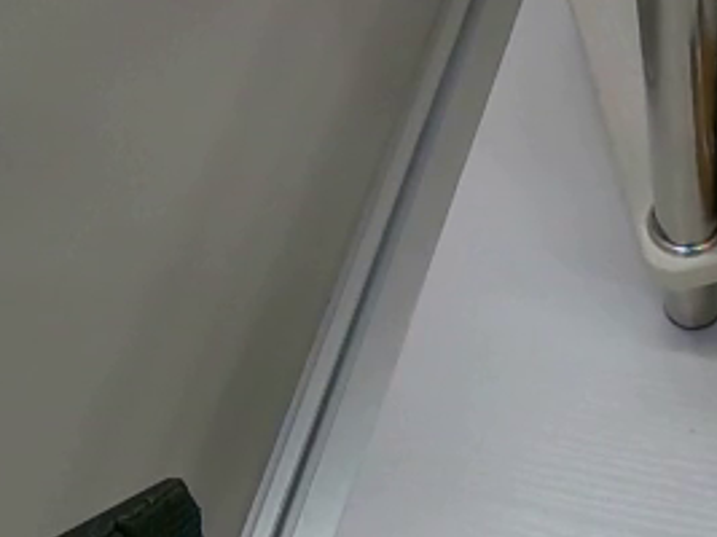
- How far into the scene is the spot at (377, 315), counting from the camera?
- 50.5 centimeters, roughly.
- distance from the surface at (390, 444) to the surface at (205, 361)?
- Best guess: 8.8 centimeters.
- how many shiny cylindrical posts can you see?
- there is one, over on the right side.
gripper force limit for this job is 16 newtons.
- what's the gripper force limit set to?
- the gripper force limit is 16 newtons.
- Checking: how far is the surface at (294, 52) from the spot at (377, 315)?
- Straight line: 12.5 centimeters.
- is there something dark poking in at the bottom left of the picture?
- yes, a dark object pokes in at the bottom left edge.
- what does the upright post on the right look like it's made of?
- it looks like shiny, polished metal.
